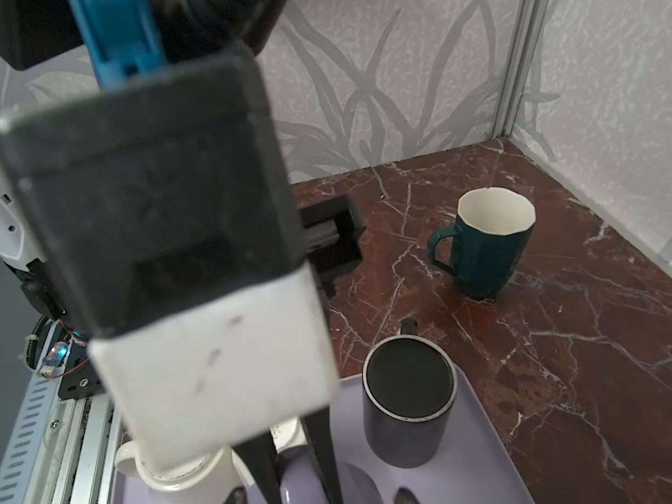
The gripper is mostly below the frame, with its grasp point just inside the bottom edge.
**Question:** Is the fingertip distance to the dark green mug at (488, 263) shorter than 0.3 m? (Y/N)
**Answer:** N.

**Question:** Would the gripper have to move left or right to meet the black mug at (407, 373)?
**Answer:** Right.

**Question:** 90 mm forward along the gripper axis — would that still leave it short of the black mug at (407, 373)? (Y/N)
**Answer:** Y.

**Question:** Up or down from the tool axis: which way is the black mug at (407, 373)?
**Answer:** Down.

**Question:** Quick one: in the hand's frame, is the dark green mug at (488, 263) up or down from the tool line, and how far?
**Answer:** 0.077 m down.

